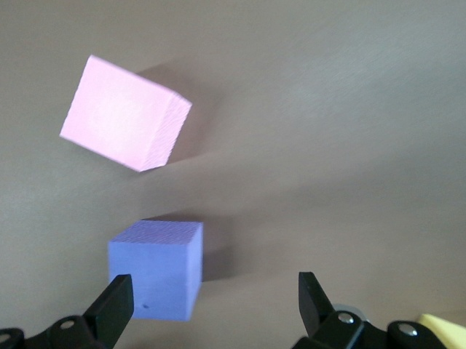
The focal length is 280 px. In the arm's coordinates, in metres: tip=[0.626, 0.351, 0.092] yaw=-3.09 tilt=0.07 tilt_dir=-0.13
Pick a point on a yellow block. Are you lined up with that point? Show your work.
Yellow block: pixel (452, 334)
Spot straight below the gripper: (229, 230)
Offset right in the image ≈ 0.190 m
Offset up in the image ≈ -0.084 m
Image right, in the arm's axes = (cos(yaw), sin(yaw)) = (cos(-3.09), sin(-3.09)) = (-0.999, -0.052)
Image up, in the arm's axes = (-sin(yaw), cos(yaw)) = (0.052, -0.999)
Move = offset right × image right + offset up × image up = 0.190 × (-0.999, -0.052) + (-0.084) × (0.052, -0.999) = (-0.194, 0.074) m
New position = tip + move = (0.626, 0.351) + (-0.194, 0.074) = (0.432, 0.425) m
Length of the move = √((-0.194)² + 0.074²) = 0.208 m
Lined up (within 0.02 m)? 0.208 ≥ 0.02, so no
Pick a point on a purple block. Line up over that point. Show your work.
Purple block: pixel (161, 252)
Spot straight below the gripper: (229, 230)
Offset right in the image ≈ -0.045 m
Offset up in the image ≈ 0.000 m
Image right, in the arm's axes = (cos(yaw), sin(yaw)) = (cos(-3.09), sin(-3.09)) = (-0.999, -0.052)
Image up, in the arm's axes = (-sin(yaw), cos(yaw)) = (0.052, -0.999)
Move = offset right × image right + offset up × image up = -0.045 × (-0.999, -0.052) + 0.000 × (0.052, -0.999) = (0.045, 0.002) m
New position = tip + move = (0.626, 0.351) + (0.045, 0.002) = (0.671, 0.353) m
Length of the move = √(0.045² + 0.002²) = 0.045 m
Lined up to begin with (within 0.02 m)? 0.045 ≥ 0.02, so no
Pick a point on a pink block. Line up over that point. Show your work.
Pink block: pixel (125, 116)
Spot straight below the gripper: (229, 230)
Offset right in the image ≈ -0.064 m
Offset up in the image ≈ 0.096 m
Image right, in the arm's axes = (cos(yaw), sin(yaw)) = (cos(-3.09), sin(-3.09)) = (-0.999, -0.052)
Image up, in the arm's axes = (-sin(yaw), cos(yaw)) = (0.052, -0.999)
Move = offset right × image right + offset up × image up = -0.064 × (-0.999, -0.052) + 0.096 × (0.052, -0.999) = (0.069, -0.093) m
New position = tip + move = (0.626, 0.351) + (0.069, -0.093) = (0.695, 0.258) m
Length of the move = √(0.069² + (-0.093)²) = 0.116 m
Lined up to begin with (within 0.02 m)? 0.116 ≥ 0.02, so no
